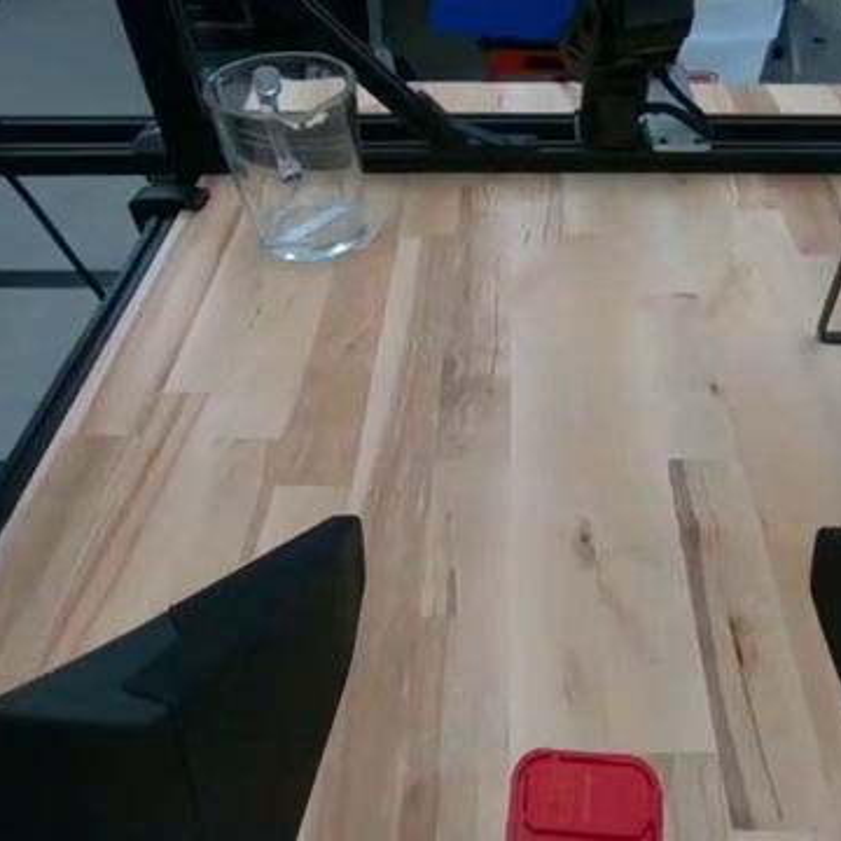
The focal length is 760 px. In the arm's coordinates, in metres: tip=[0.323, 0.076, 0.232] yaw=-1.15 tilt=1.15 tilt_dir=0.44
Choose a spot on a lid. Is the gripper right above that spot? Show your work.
Lid: at (582, 795)
Going straight down, the gripper lands: below the image
Offset right in the image ≈ 0.003 m
Offset up in the image ≈ 0.022 m
Image right, in the arm's axes = (cos(yaw), sin(yaw)) = (cos(-1.15), sin(-1.15)) = (0.408, -0.913)
Image up, in the arm's axes = (-sin(yaw), cos(yaw)) = (0.913, 0.408)
Move = offset right × image right + offset up × image up = 0.003 × (0.408, -0.913) + 0.022 × (0.913, 0.408) = (0.021, 0.006) m
New position = tip + move = (0.323, 0.076) + (0.021, 0.006) = (0.344, 0.082) m
Length of the move = √(0.021² + 0.006²) = 0.022 m
Lined up (within 0.02 m)? 0.022 ≥ 0.02, so no
